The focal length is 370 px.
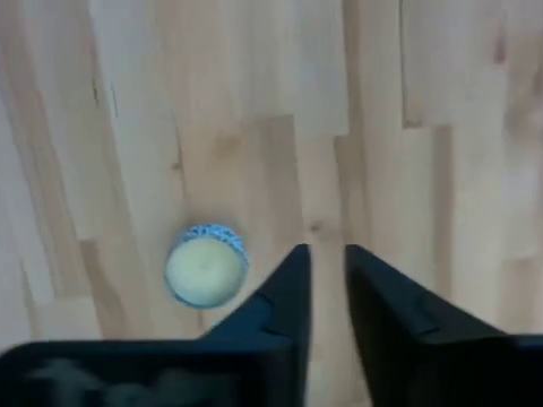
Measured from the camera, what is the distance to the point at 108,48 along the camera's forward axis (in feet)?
0.905

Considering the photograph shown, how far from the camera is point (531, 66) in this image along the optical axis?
0.286 metres

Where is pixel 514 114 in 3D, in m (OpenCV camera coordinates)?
(0.205, -0.075, 0.295)

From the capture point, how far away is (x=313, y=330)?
334 mm

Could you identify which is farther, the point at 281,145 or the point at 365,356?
the point at 281,145

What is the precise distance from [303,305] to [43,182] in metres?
0.291

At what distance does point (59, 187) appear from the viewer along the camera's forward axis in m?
0.296

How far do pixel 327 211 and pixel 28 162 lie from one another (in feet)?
0.766

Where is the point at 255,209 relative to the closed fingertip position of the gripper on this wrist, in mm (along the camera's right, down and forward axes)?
(-32, -13, 198)

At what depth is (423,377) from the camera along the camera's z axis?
0.180 feet

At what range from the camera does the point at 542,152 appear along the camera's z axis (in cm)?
30.2

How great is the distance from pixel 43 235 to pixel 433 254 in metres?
0.326

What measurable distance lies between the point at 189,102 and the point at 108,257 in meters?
0.142

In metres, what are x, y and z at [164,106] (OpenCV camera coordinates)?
(-0.080, -0.073, 0.286)

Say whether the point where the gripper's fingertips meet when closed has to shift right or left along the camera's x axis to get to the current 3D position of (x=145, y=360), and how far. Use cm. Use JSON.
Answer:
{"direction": "left", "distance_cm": 3.1}

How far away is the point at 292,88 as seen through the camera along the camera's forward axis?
286mm

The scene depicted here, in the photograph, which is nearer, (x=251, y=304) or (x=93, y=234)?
(x=251, y=304)

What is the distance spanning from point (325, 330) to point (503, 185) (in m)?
0.205

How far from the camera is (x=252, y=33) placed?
276 mm

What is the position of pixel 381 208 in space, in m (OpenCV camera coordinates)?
(0.094, 0.004, 0.309)

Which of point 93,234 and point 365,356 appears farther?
point 93,234

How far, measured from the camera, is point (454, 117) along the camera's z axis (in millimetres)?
294

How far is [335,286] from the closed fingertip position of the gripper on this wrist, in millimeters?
226

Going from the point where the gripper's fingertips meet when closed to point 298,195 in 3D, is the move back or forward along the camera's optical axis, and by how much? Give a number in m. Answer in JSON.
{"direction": "forward", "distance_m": 0.196}

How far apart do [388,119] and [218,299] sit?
0.204m
